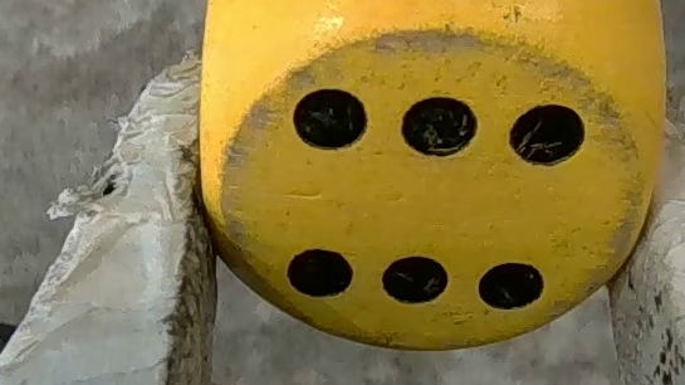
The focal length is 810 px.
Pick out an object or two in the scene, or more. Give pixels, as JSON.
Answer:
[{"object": "yellow die", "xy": [427, 107]}]

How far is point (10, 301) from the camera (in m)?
0.667

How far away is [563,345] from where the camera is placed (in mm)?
635

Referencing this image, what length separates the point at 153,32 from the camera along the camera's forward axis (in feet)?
2.297

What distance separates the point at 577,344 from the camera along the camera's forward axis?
63.6 cm

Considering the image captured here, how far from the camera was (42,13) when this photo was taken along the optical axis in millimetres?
710

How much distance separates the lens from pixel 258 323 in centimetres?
65.2
